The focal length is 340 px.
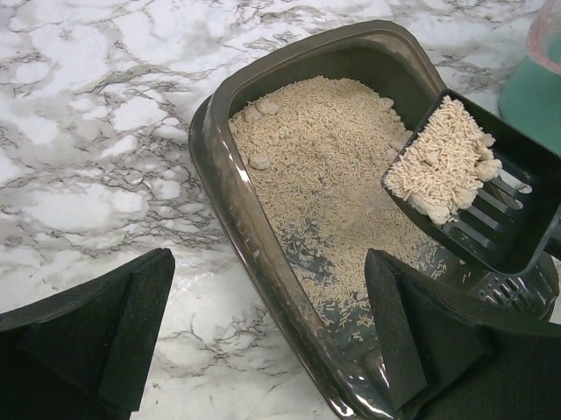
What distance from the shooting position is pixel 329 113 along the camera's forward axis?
0.39 meters

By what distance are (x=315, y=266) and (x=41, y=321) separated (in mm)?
304

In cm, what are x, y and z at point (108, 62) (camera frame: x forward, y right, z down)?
(39.7, -20.5, -17.7)

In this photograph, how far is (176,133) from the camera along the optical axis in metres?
0.39

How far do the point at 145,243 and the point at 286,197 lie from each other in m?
0.15

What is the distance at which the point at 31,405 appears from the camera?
0.07 m

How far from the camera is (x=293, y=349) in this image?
28.1 cm

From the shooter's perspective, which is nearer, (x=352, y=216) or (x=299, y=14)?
(x=352, y=216)

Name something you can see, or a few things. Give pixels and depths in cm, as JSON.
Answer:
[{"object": "grey-brown plastic litter box", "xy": [217, 179], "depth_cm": 29.2}, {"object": "black slotted plastic scoop", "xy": [491, 206], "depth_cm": 24.1}]

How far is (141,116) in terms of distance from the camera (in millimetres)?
385

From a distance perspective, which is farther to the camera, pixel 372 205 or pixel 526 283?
pixel 372 205

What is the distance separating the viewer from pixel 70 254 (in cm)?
33.7

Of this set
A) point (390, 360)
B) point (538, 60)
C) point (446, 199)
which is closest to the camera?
point (390, 360)

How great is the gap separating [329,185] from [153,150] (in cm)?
19.7

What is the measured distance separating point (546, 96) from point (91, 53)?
0.54 m

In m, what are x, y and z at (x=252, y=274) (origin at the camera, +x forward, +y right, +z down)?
(0.288, -0.026, 0.050)

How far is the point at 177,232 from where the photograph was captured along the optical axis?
1.171 feet

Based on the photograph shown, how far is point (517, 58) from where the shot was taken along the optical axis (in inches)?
19.03
